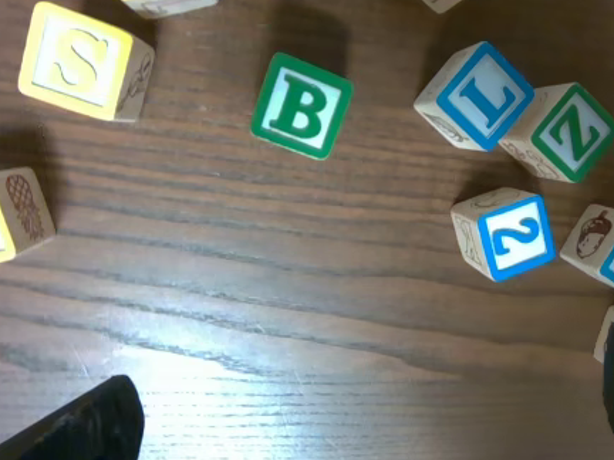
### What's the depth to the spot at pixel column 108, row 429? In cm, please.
8.3 centimetres from the camera.

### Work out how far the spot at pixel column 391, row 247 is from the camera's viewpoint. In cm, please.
About 20.9 centimetres from the camera.

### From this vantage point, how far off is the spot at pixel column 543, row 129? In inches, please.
Its depth is about 6.7 inches.

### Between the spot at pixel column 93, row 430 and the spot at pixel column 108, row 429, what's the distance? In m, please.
About 0.004 metres apart.

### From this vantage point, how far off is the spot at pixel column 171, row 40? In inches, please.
7.3 inches.

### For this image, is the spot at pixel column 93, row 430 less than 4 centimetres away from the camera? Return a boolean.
false

